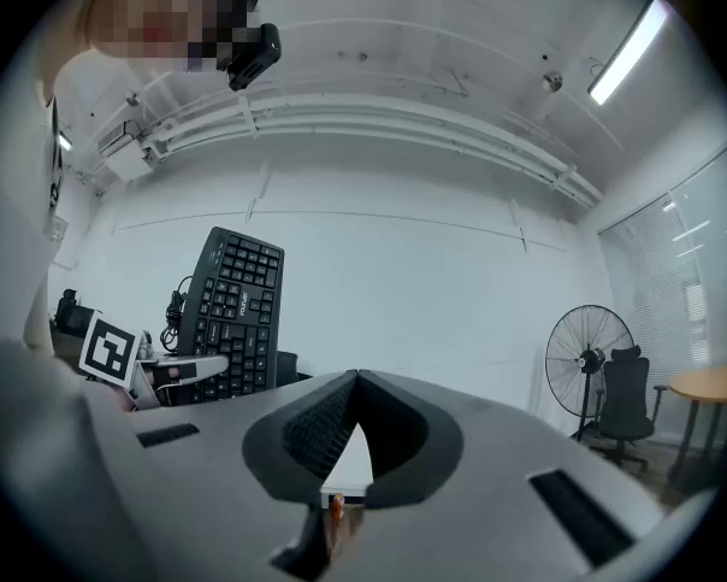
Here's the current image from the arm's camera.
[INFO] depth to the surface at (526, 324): 121.4 cm.
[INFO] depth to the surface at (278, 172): 134.2 cm.
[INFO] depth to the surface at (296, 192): 130.4 cm.
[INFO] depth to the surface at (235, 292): 25.8 cm.
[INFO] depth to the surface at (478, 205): 142.1 cm.
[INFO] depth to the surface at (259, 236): 119.2 cm.
